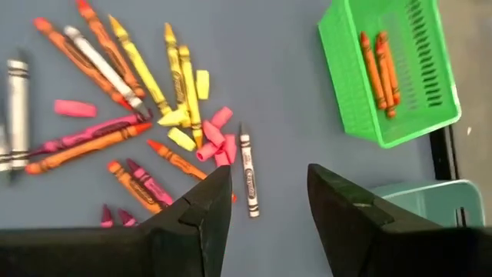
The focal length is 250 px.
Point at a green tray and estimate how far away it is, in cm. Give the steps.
Position in the image: (405, 18)
Opposite edges: (332, 80), (446, 54)
Span in pixels = √((446 − 332)² + (80 − 54)²) = 117 px
True span ≈ 11.6 cm
Depth = focal length × true span / span in pixels = 250 × 11.6 / 117 = 24.8 cm
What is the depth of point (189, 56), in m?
0.228
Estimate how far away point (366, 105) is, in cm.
22.6
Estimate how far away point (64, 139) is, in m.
0.189
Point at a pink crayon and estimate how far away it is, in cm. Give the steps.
Position in the image: (223, 115)
Opposite edges: (214, 124), (229, 109)
Span in pixels = √((229 − 214)² + (124 − 109)²) = 21 px
True span ≈ 2.0 cm
Depth = focal length × true span / span in pixels = 250 × 2.0 / 21 = 23.8 cm
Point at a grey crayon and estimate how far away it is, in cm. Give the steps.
Position in the image: (18, 99)
Opposite edges: (18, 49), (18, 169)
Span in pixels = 169 − 49 = 120 px
True span ≈ 9.0 cm
Depth = focal length × true span / span in pixels = 250 × 9.0 / 120 = 18.8 cm
